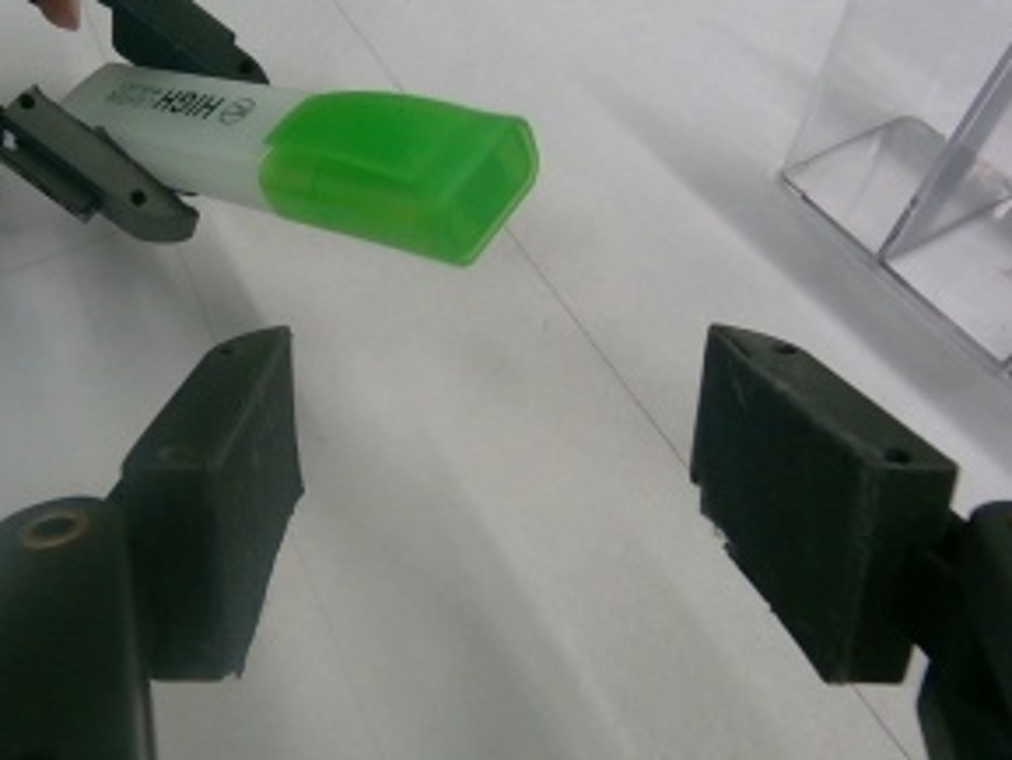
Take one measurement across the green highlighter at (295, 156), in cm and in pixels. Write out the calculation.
Physical size ≈ 2.1 cm
Endpoints: (284, 214), (308, 94)
Size in pixels = √((308 - 284)² + (214 - 94)²) = 122 px
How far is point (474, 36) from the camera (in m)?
0.289
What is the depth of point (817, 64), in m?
0.266
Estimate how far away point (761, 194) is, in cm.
23.2
